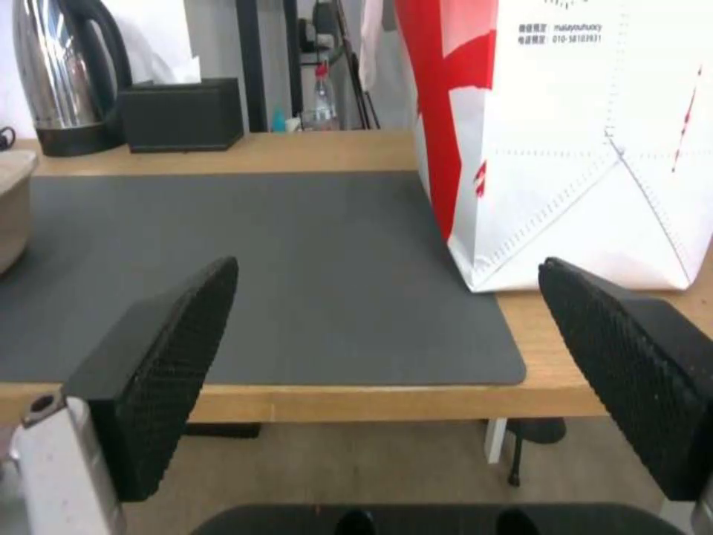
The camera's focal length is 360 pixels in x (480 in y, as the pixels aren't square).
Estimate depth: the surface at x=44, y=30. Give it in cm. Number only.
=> 65.5
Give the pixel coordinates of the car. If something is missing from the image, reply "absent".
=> absent
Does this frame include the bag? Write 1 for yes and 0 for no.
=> 1
